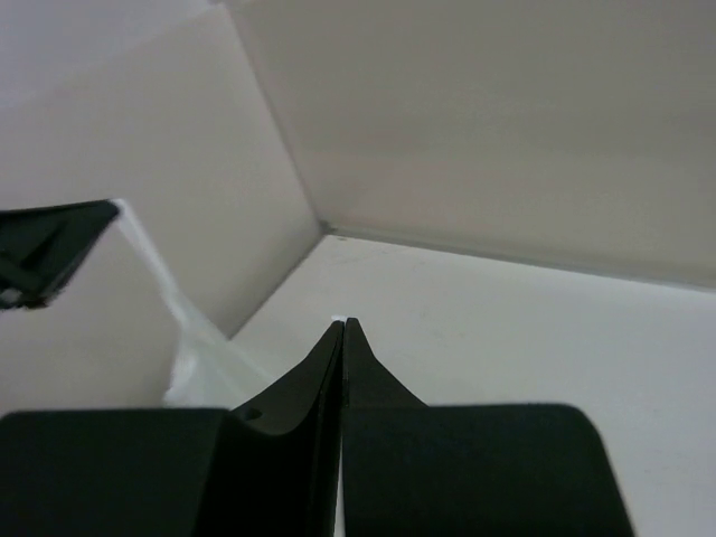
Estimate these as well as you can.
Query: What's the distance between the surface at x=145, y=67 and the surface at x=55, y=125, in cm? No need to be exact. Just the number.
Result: 18
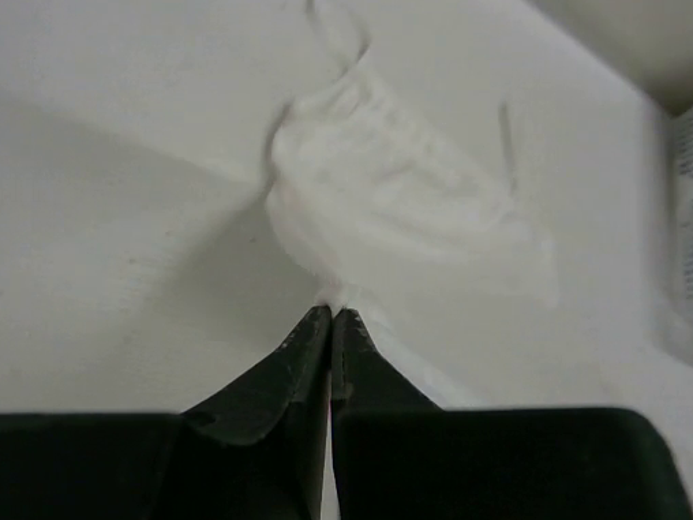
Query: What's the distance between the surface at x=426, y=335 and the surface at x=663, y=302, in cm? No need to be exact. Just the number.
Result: 39
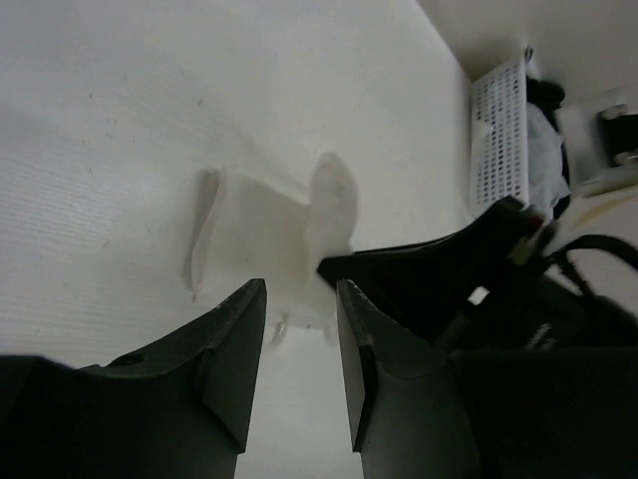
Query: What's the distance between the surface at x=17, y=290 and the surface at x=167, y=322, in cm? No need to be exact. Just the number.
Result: 9
